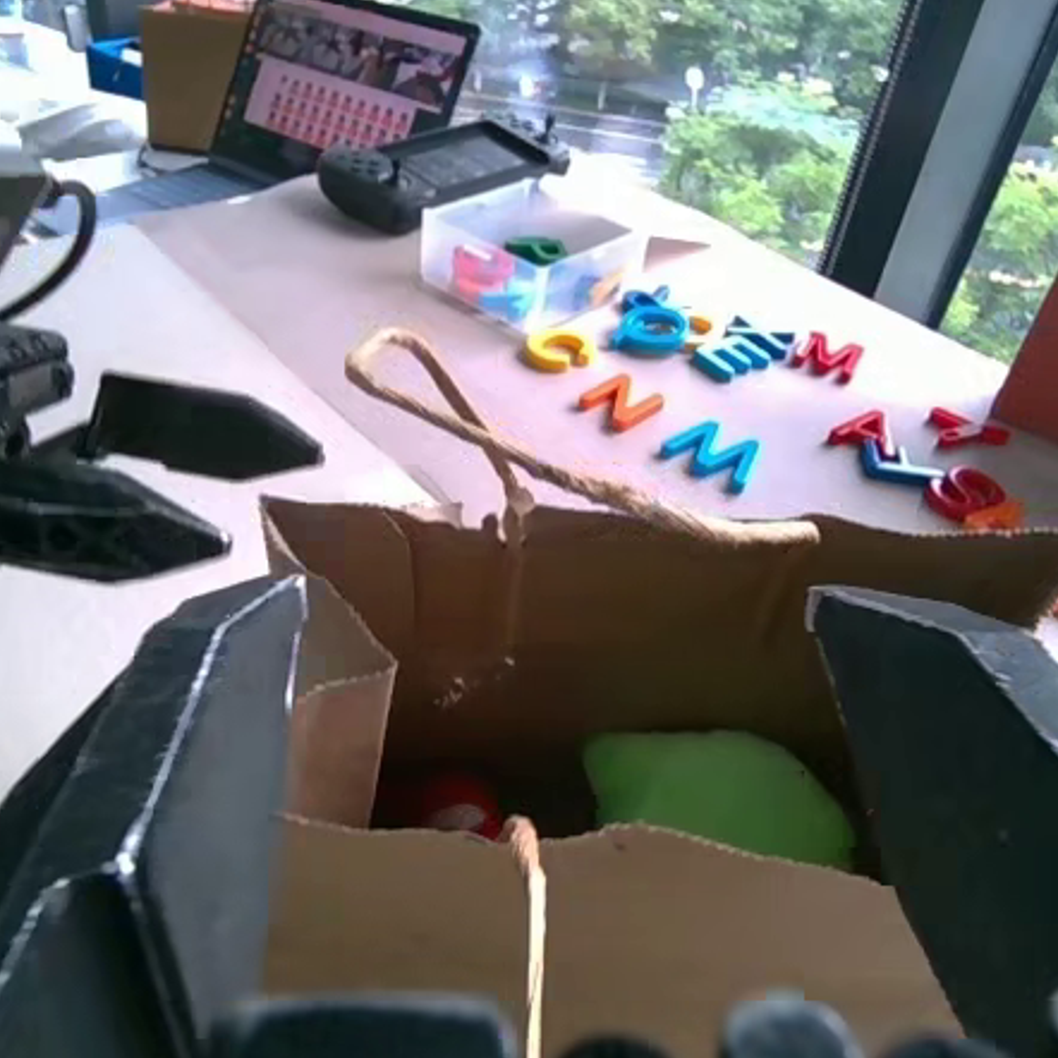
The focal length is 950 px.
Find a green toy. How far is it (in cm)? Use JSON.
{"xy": [714, 793], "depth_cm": 28.2}
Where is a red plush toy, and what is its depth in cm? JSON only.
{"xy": [446, 807], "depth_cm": 30.1}
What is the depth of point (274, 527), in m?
0.248
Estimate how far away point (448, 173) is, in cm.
75.5
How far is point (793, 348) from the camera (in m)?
0.649
